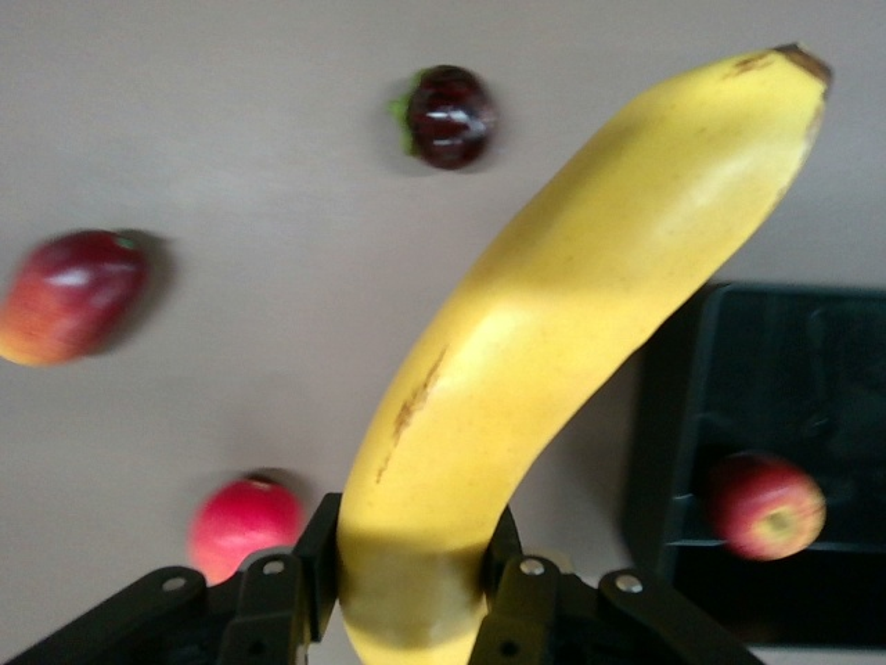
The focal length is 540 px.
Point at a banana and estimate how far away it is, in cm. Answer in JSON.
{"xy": [554, 348], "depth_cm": 10.4}
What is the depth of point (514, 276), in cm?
10.4
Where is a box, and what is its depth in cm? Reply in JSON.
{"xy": [692, 417], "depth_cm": 33.2}
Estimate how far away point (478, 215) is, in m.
0.381
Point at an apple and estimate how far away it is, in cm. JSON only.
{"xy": [764, 506], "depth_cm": 36.9}
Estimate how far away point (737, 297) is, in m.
0.398
